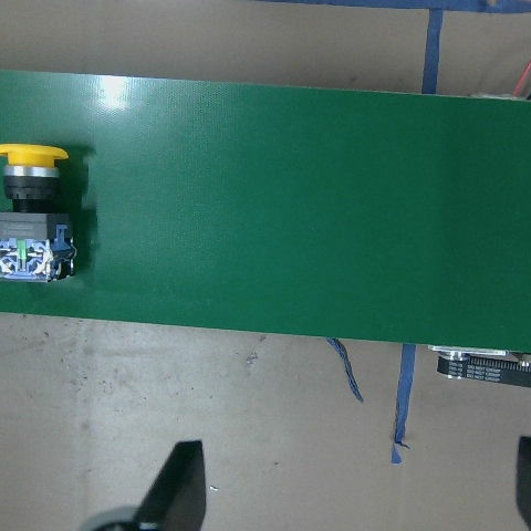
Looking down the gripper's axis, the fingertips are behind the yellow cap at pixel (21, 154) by 14.9 cm.
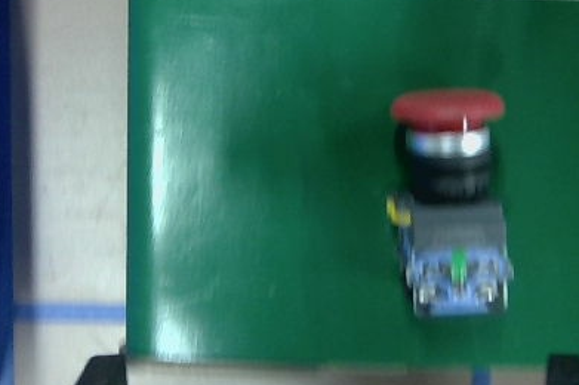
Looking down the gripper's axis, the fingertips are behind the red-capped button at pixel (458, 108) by 10.0 cm.
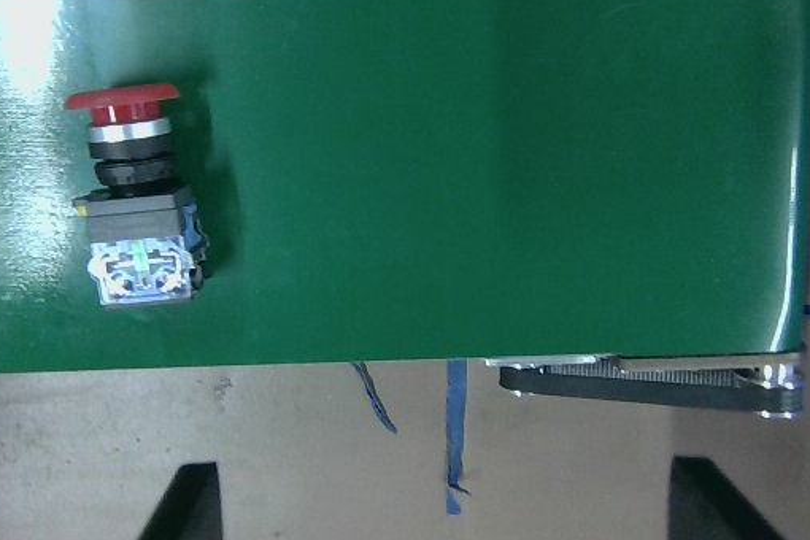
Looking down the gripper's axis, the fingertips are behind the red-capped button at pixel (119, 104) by 11.7 cm.
